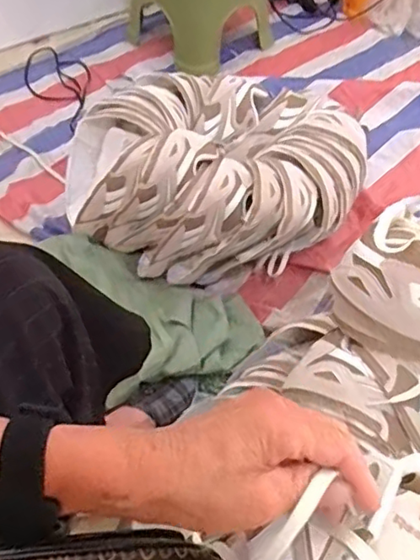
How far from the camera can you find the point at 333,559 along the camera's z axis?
12.25 inches

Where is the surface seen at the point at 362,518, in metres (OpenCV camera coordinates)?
(0.083, 0.130, 0.321)

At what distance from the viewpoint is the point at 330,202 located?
36.59 inches

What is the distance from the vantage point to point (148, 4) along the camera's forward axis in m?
1.544

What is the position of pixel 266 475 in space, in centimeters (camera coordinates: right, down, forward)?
(2.7, 9.3, 28.2)

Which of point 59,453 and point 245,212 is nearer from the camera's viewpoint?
point 59,453

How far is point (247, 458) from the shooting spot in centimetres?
27.8

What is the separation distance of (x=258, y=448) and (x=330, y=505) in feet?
0.198

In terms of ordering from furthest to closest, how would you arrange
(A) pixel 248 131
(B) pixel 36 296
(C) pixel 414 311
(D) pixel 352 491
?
(A) pixel 248 131 → (C) pixel 414 311 → (B) pixel 36 296 → (D) pixel 352 491

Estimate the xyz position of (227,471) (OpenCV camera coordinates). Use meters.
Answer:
(0.008, 0.089, 0.275)

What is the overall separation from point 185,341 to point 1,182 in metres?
0.621

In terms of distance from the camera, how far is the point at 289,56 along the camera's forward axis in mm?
1478

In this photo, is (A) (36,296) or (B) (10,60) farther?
(B) (10,60)

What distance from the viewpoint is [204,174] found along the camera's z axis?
0.892 meters

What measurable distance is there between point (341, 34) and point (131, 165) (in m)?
0.861

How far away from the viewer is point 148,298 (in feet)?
3.069

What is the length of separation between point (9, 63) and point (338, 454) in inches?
60.04

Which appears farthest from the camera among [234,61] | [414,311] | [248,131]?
[234,61]

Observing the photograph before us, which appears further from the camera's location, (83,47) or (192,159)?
(83,47)

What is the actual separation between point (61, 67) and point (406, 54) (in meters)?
0.868

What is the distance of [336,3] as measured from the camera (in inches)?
60.39

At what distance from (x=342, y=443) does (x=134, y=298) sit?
65.2cm

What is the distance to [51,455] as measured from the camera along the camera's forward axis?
0.283 meters
